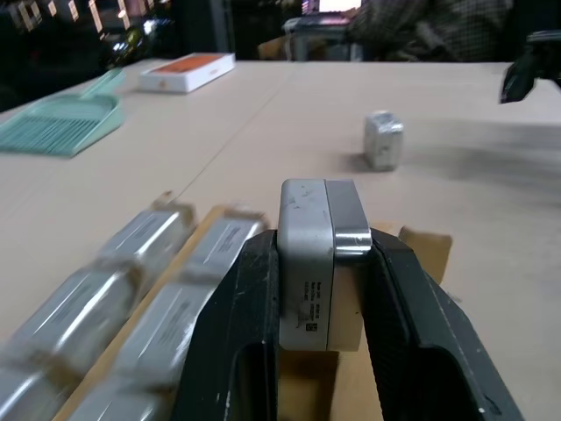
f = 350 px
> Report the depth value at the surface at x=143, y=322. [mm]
approximately 131 millimeters
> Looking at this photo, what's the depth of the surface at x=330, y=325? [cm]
approximately 9.0 centimeters
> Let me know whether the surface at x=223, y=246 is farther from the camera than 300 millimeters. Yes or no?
no
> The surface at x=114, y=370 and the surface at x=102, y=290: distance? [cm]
approximately 4.5 centimeters
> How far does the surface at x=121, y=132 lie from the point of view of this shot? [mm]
approximately 427 millimeters
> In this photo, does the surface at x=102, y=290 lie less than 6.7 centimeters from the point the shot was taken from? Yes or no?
no
